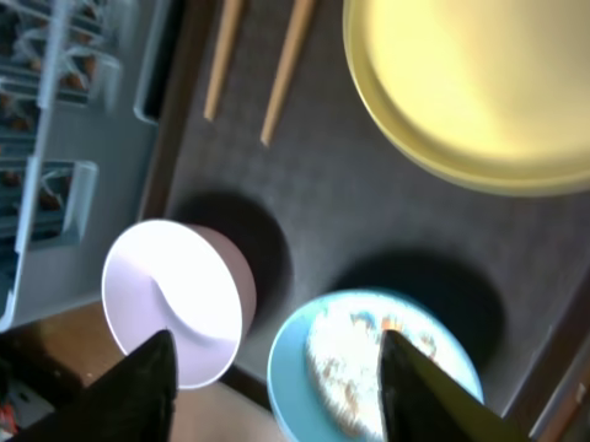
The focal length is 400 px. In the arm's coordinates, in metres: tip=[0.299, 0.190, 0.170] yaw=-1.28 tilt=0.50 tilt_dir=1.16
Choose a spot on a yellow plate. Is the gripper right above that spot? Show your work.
Yellow plate: at (513, 86)
Spot straight below the gripper: (381, 246)
Offset right in the picture ≈ 0.068 m
Offset up in the picture ≈ 0.094 m
Picture right, in the arm's axes = (cos(yaw), sin(yaw)) = (cos(-1.28), sin(-1.28)) = (0.287, -0.958)
Picture up, in the arm's axes = (-sin(yaw), cos(yaw)) = (0.958, 0.287)
Move = offset right × picture right + offset up × picture up = 0.068 × (0.287, -0.958) + 0.094 × (0.958, 0.287) = (0.110, -0.038) m
Goal = tip + move = (0.299, 0.190) + (0.110, -0.038) = (0.409, 0.152) m
Distance to move = √(0.110² + (-0.038)²) = 0.116 m
Lined up (within 0.02 m)? 0.116 ≥ 0.02, so no
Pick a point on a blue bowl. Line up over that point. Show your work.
Blue bowl: at (307, 424)
Spot straight below the gripper: (381, 246)
Offset right in the picture ≈ -0.038 m
Offset up in the picture ≈ -0.116 m
Picture right, in the arm's axes = (cos(yaw), sin(yaw)) = (cos(-1.28), sin(-1.28)) = (0.287, -0.958)
Picture up, in the arm's axes = (-sin(yaw), cos(yaw)) = (0.958, 0.287)
Move = offset right × picture right + offset up × picture up = -0.038 × (0.287, -0.958) + (-0.116) × (0.958, 0.287) = (-0.122, 0.003) m
Goal = tip + move = (0.299, 0.190) + (-0.122, 0.003) = (0.177, 0.193) m
Distance to move = √((-0.122)² + 0.003²) = 0.122 m
Lined up to begin with (within 0.02 m)? 0.122 ≥ 0.02, so no
